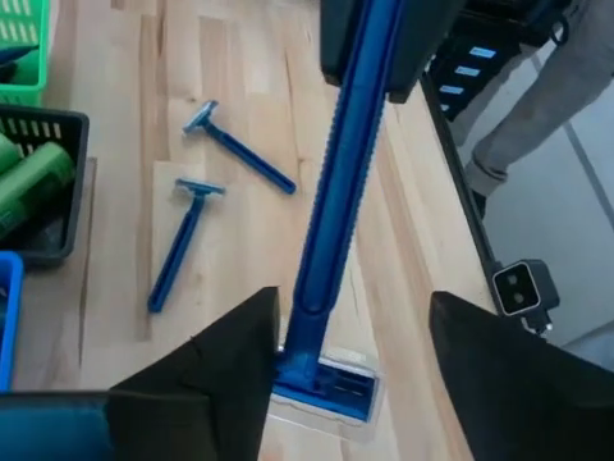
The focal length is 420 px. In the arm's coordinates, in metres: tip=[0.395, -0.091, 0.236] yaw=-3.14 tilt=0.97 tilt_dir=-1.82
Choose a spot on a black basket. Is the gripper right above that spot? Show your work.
Black basket: at (47, 122)
Spot straight below the gripper: (227, 428)
Error right in the picture ≈ -0.159 m
Error up in the picture ≈ 0.182 m
Picture right, in the arm's axes = (cos(yaw), sin(yaw)) = (cos(-3.14), sin(-3.14)) = (-1.000, -0.002)
Picture up, in the arm's axes = (-sin(yaw), cos(yaw)) = (0.002, -1.000)
Move = error right · picture right + error up · picture up = -0.159 · (-1.000, -0.002) + 0.182 · (0.002, -1.000) = (0.159, -0.182) m
Goal = tip + move = (0.395, -0.091) + (0.159, -0.182) = (0.554, -0.273) m
Length of the move = √(0.159² + (-0.182)²) = 0.242 m
Lined up (within 0.02 m)? 0.242 ≥ 0.02, so no
